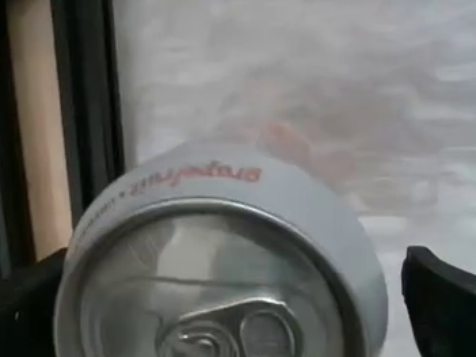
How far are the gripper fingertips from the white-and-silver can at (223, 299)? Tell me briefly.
The gap from the gripper tips to the white-and-silver can at (223, 299) is around 3.2 cm.
